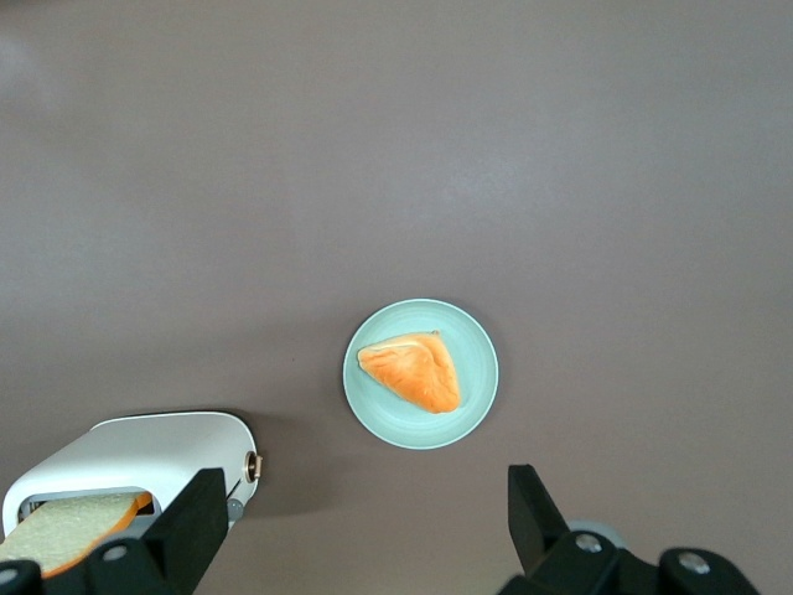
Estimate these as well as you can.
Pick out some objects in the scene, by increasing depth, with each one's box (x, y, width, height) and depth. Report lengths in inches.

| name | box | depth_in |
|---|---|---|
| bread slice | [0, 492, 152, 87] | 18.1 |
| bread slice | [358, 331, 103, 83] | 23.3 |
| light blue plate | [343, 299, 155, 151] | 25.2 |

